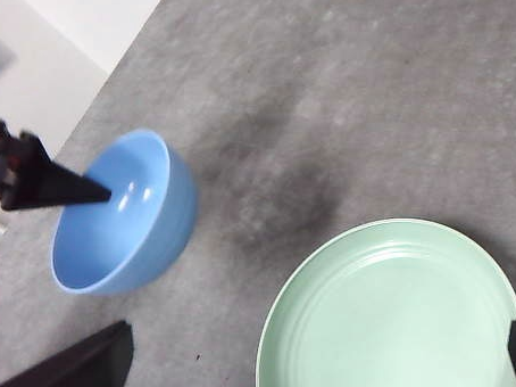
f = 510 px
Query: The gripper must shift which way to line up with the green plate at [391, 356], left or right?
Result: right
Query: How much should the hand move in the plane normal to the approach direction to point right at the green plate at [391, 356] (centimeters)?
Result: 5.0 cm to the right and 15.6 cm down
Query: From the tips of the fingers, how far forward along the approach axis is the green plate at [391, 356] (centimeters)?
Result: 19.9 cm
